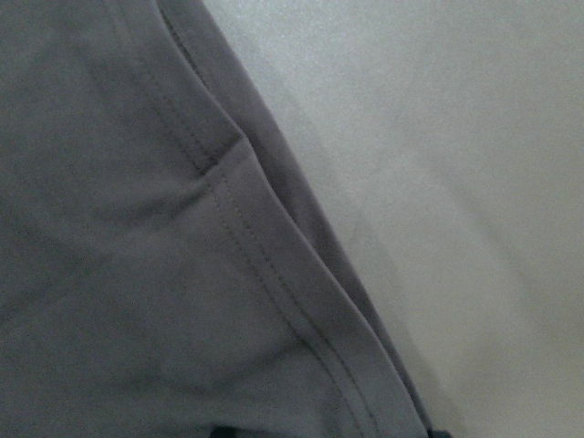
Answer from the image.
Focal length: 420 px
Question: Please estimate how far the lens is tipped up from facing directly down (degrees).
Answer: roughly 6°

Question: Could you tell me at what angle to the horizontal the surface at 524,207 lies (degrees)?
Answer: roughly 0°

